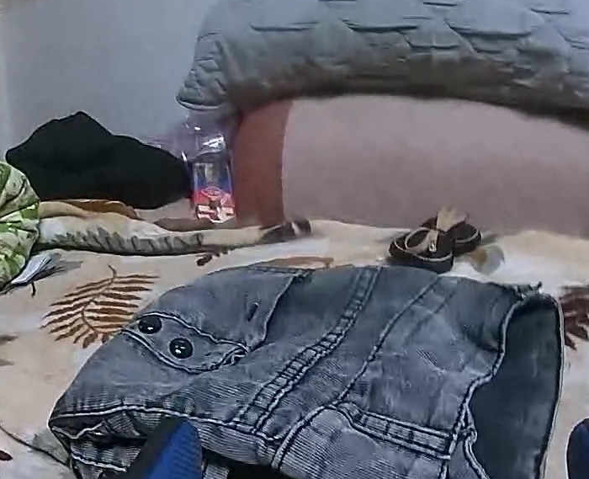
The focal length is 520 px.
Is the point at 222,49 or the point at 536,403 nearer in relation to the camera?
the point at 536,403

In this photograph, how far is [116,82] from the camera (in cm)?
106.2

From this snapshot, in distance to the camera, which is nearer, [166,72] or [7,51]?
[166,72]

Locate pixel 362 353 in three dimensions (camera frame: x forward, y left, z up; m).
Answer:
(0.292, -0.038, -0.066)

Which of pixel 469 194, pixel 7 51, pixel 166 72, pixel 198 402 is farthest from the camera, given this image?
pixel 7 51

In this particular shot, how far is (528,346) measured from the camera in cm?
27.6

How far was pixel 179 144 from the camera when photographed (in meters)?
0.784

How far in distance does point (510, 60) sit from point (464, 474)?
20.56 inches

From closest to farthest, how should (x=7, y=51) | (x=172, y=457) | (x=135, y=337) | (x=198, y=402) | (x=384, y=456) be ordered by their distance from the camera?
(x=172, y=457)
(x=384, y=456)
(x=198, y=402)
(x=135, y=337)
(x=7, y=51)

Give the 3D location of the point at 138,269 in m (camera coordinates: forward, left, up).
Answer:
(0.574, 0.179, -0.032)

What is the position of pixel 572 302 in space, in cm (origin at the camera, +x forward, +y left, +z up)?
(40.0, -24.0, -5.3)

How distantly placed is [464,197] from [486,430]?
16.78 inches

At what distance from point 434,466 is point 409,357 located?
0.076 metres

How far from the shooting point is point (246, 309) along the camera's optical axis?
32.3 centimetres

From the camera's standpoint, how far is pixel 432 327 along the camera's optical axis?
29.7 cm

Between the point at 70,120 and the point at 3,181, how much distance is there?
401 mm

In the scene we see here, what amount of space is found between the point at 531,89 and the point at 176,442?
1.985ft

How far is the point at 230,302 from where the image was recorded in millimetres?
326

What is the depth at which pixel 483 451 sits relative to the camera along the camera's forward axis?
21.0 centimetres

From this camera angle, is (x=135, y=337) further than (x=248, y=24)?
No

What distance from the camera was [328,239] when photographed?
0.605 meters

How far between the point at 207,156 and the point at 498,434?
63.8 centimetres

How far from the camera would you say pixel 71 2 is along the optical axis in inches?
41.48
